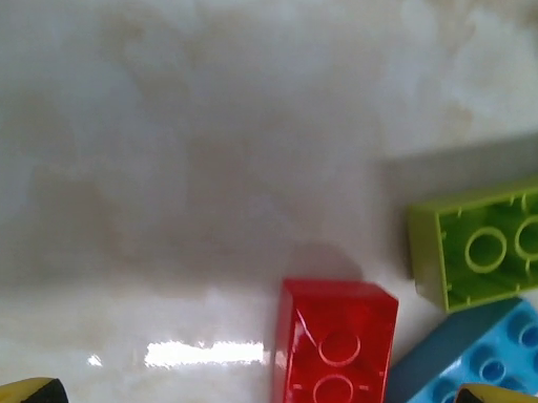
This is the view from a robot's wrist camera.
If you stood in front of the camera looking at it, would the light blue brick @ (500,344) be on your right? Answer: No
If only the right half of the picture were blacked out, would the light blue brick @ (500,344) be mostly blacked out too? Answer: Yes
